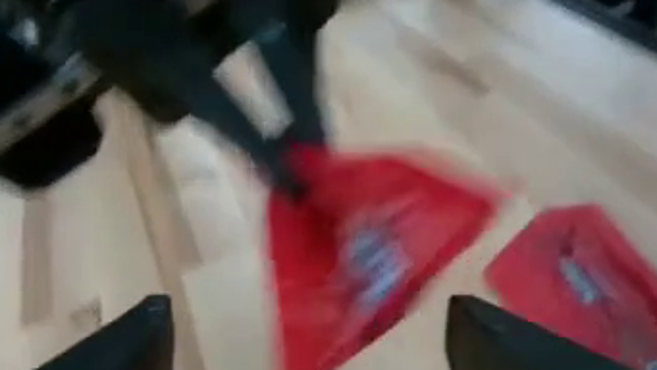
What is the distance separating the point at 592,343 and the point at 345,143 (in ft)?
0.617

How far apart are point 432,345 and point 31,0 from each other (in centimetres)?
19.9

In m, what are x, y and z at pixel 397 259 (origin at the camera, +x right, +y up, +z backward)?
(0.013, -0.014, -0.120)

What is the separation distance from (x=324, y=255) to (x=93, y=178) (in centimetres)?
30.2

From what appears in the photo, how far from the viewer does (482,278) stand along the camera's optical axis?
290mm

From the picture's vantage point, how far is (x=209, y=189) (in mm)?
371

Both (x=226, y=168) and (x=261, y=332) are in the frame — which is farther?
(x=226, y=168)

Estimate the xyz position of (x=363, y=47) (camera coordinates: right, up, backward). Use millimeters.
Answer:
(25, 105, -486)

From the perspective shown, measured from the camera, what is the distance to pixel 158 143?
1.382ft

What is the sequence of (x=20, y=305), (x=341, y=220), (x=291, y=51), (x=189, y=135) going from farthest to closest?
(x=189, y=135) → (x=20, y=305) → (x=291, y=51) → (x=341, y=220)

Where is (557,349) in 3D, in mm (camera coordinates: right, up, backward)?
(30, -22, -86)

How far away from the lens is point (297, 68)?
0.162 m

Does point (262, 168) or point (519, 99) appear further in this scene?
point (519, 99)

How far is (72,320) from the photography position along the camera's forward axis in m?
0.302

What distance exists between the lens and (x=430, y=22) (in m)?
0.500

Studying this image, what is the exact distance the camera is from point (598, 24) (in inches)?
18.10

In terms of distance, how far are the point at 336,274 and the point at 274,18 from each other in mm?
73

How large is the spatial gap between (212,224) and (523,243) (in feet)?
0.529

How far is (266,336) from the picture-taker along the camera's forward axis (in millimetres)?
279

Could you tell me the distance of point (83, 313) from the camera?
304 millimetres

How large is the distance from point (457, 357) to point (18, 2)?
15.4 centimetres

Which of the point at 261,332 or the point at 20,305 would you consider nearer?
the point at 261,332

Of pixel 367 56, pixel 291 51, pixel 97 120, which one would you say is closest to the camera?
pixel 291 51
